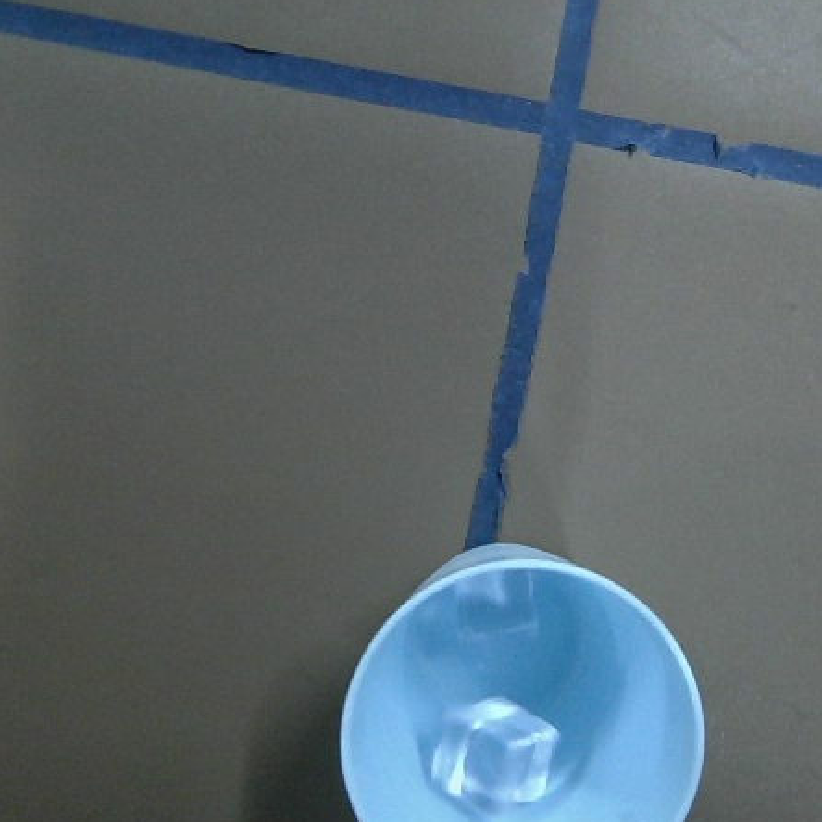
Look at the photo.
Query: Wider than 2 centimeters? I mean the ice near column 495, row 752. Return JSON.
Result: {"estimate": true}
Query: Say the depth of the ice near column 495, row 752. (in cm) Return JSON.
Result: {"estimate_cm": 24.5}
